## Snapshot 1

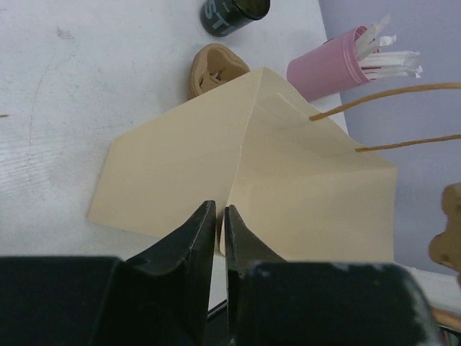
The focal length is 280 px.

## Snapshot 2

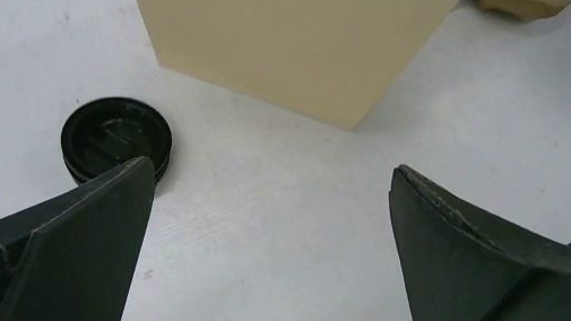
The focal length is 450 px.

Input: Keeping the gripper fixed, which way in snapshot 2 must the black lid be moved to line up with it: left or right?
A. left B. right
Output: B
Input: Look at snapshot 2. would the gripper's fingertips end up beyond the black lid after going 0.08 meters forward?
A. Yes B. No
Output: B
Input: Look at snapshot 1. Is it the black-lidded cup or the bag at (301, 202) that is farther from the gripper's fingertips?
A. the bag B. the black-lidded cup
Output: B
